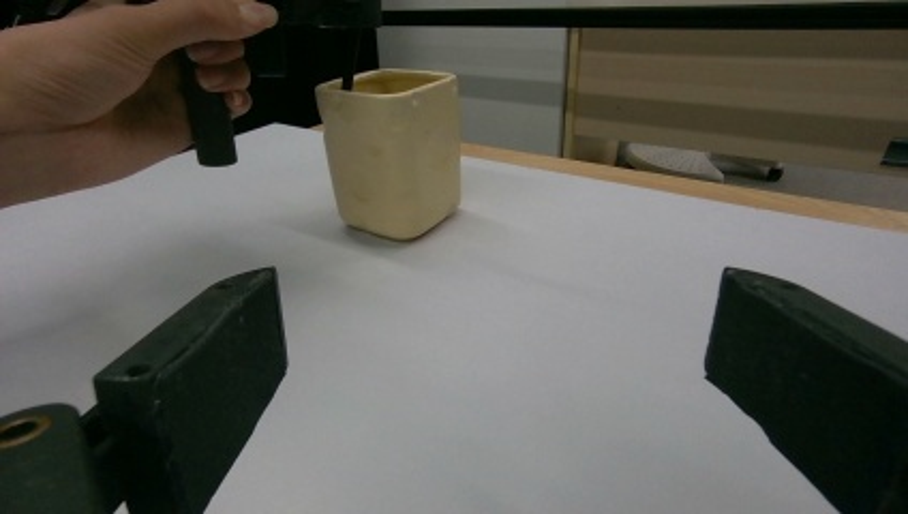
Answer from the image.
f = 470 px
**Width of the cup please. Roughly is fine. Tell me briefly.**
About 10cm, judging by the image.

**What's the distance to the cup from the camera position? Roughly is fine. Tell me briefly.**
30cm.

